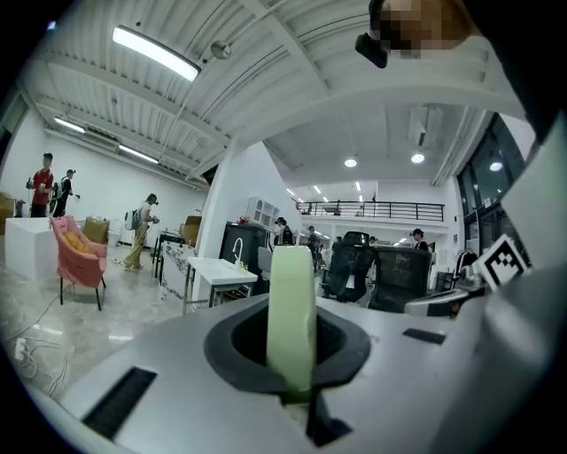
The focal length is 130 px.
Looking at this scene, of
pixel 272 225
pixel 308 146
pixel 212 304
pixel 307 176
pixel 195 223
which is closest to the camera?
pixel 212 304

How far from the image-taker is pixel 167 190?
340.5 cm

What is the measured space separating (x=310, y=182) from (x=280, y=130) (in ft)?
19.421

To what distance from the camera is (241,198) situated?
10.182 ft

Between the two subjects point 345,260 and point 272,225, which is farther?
point 272,225

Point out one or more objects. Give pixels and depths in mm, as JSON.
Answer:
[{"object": "soap dish", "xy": [291, 301], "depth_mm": 69}]

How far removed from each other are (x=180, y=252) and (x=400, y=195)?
308.70 inches

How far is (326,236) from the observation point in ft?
21.229

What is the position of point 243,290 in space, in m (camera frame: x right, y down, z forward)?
(-0.412, 0.672, 1.324)

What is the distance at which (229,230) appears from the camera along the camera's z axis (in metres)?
1.909

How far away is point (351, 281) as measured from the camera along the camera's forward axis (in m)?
1.403

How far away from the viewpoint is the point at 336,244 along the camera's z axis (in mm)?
1524

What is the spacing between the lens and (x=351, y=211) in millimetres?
6198

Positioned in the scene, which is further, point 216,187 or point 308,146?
point 308,146

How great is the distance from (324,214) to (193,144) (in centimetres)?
631.8

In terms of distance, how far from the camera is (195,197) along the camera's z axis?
414.6cm

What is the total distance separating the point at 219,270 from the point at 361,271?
62.41 inches

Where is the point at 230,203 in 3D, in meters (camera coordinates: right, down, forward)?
(-0.776, -0.367, 1.946)
